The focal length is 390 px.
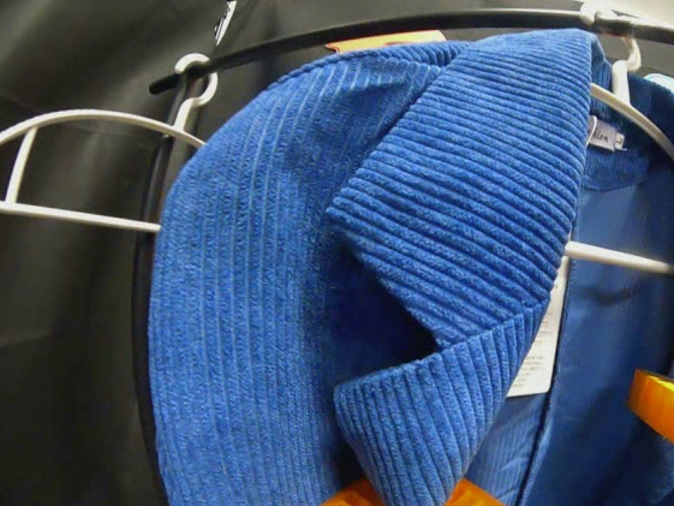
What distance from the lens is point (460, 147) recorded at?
3.38 inches

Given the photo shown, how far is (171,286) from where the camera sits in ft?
0.281

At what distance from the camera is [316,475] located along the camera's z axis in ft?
0.313

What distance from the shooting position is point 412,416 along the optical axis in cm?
7.9

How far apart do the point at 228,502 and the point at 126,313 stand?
656 mm

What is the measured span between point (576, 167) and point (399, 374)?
0.073 meters

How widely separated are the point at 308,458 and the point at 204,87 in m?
0.381

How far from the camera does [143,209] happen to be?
0.302m

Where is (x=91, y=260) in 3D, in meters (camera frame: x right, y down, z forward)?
(-0.425, 0.003, 0.561)

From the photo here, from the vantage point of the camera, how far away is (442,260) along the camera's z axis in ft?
0.266

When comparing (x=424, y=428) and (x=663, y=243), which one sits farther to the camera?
(x=663, y=243)

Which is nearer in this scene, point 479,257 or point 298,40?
point 479,257

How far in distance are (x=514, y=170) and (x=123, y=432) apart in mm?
759

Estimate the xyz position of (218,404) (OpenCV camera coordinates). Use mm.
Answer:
(-31, 41, 86)

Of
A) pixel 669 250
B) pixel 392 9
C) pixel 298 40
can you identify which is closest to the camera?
pixel 669 250

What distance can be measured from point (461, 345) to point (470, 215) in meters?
0.033

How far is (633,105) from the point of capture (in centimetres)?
16.1

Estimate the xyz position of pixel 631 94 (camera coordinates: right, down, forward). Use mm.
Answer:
(164, -114, 159)

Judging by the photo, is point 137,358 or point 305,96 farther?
point 137,358

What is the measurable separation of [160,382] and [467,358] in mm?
76

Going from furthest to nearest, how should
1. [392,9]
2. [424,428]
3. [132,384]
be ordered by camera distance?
[392,9] → [132,384] → [424,428]

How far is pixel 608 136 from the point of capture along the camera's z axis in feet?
0.522

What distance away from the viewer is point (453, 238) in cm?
8.1
